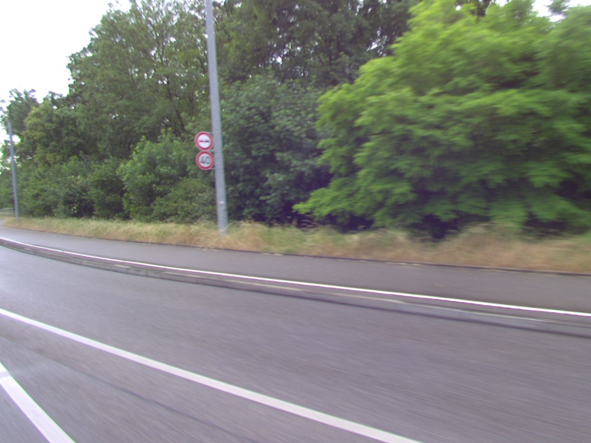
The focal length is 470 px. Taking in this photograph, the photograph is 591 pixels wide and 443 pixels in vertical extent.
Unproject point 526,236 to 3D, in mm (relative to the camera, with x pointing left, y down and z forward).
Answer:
(-4999, 309, 9695)

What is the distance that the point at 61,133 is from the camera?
42.5 meters

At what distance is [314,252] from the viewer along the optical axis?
476 inches

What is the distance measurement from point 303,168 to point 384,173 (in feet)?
14.4

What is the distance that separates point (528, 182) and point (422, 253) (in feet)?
12.9

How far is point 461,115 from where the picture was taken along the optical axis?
9650 millimetres

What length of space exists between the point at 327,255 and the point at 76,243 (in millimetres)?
13874

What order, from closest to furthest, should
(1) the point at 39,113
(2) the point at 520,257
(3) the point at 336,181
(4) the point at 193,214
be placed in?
(2) the point at 520,257 → (3) the point at 336,181 → (4) the point at 193,214 → (1) the point at 39,113

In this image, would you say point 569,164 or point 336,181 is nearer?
point 569,164

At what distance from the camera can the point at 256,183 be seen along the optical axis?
58.2 ft

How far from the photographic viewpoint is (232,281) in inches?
370

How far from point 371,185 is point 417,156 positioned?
4.19 feet

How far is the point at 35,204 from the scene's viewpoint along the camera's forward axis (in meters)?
41.9

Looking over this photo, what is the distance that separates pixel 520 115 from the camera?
9.46m

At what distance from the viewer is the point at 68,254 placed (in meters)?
16.4

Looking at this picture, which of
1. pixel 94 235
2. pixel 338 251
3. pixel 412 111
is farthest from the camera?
pixel 94 235

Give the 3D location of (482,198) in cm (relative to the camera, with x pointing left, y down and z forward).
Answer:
(-444, -53, 1071)

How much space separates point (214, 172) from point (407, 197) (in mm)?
9577

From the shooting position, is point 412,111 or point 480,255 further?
point 412,111

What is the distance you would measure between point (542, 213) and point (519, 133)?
6.07ft

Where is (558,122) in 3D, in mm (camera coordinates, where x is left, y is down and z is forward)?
(-5342, -1956, 9055)

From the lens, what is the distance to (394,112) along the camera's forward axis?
10.6 meters
